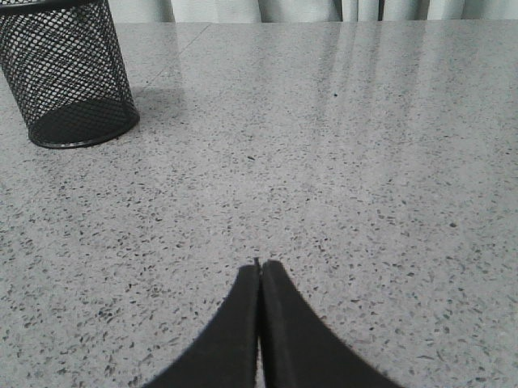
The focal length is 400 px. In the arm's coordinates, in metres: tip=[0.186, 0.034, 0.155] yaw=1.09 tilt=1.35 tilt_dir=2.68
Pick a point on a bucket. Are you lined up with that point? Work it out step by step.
Bucket: at (72, 73)
Going straight down, the gripper lands at: (275, 378)
Error right in the picture ~ -0.121 m
Error up in the picture ~ 0.182 m
Picture right, in the arm's axes = (cos(yaw), sin(yaw)) = (cos(1.09), sin(1.09)) = (0.462, 0.887)
Picture up, in the arm's axes = (-sin(yaw), cos(yaw)) = (-0.887, 0.462)
Move = error right * picture right + error up * picture up = -0.121 * (0.462, 0.887) + 0.182 * (-0.887, 0.462) = (-0.217, -0.023) m
New position = tip + move = (0.186, 0.034) + (-0.217, -0.023) = (-0.031, 0.011) m
Distance to move = sqrt((-0.217)**2 + (-0.023)**2) = 0.218 m
Lined up (within 0.02 m)? 0.218 >= 0.02, so no
